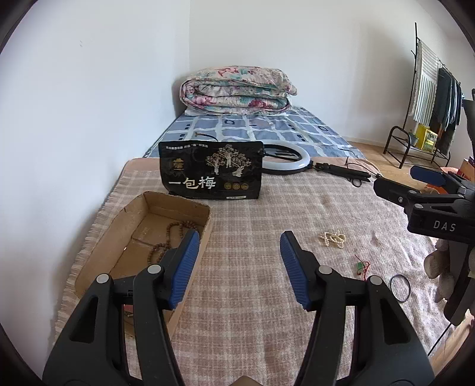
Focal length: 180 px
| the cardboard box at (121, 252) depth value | 11.4 inches |
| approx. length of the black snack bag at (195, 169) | 9.1 inches |
